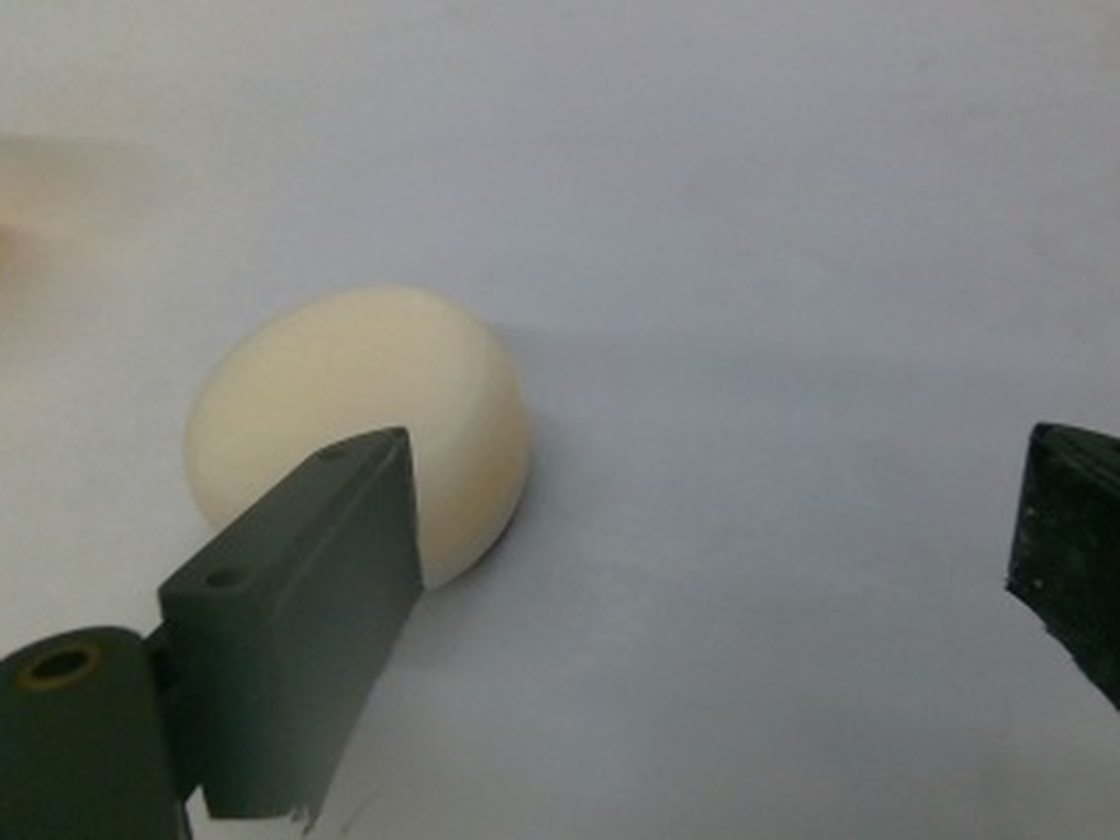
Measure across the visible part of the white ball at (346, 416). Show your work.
True size ≈ 6.8 cm
Opposite edges: (211, 379), (527, 467)
Size in pixels = √((527 − 211)² + (467 − 379)²) = 328 px
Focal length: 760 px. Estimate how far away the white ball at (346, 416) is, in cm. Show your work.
Depth = focal length × true size / size in pixels = 760 × 6.8 / 328 = 15.8 cm
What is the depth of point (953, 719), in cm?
14.1
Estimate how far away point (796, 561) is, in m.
0.16
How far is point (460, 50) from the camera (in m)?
0.29
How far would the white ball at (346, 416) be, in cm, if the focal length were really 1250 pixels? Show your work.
Depth = focal length × true size / size in pixels = 1250 × 6.8 / 328 = 25.9 cm
